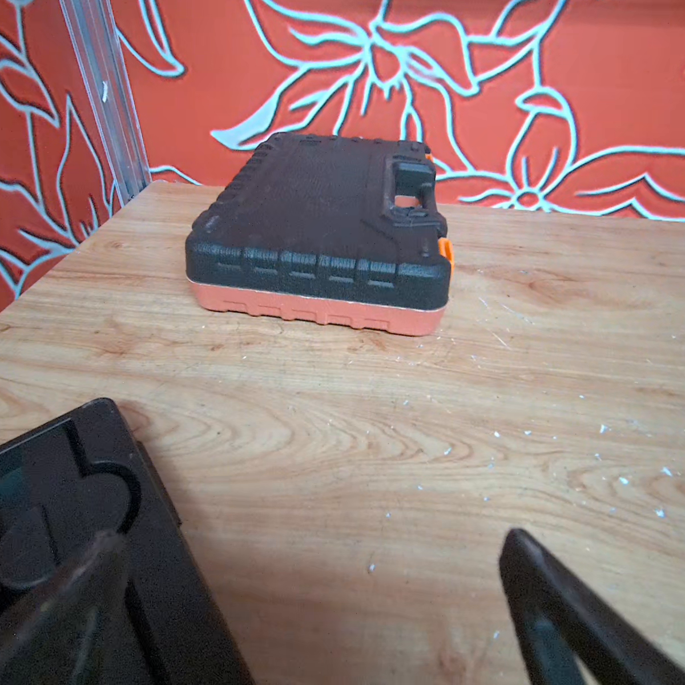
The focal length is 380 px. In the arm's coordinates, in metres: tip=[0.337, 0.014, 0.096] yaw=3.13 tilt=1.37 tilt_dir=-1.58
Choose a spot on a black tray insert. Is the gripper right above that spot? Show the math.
Black tray insert: pixel (24, 521)
Going straight down, the gripper lands at: (310, 657)
Error right in the image ~ -0.116 m
Error up in the image ~ 0.034 m
Image right, in the arm's axes = (cos(yaw), sin(yaw)) = (cos(3.13), sin(3.13)) = (-1.000, 0.012)
Image up, in the arm's axes = (-sin(yaw), cos(yaw)) = (-0.012, -1.000)
Move = error right * image right + error up * image up = -0.116 * (-1.000, 0.012) + 0.034 * (-0.012, -1.000) = (0.116, -0.035) m
New position = tip + move = (0.337, 0.014) + (0.116, -0.035) = (0.453, -0.021) m
Length of the move = sqrt(0.116**2 + (-0.035)**2) = 0.121 m
Lined up (within 0.02 m)? 0.121 >= 0.02, so no
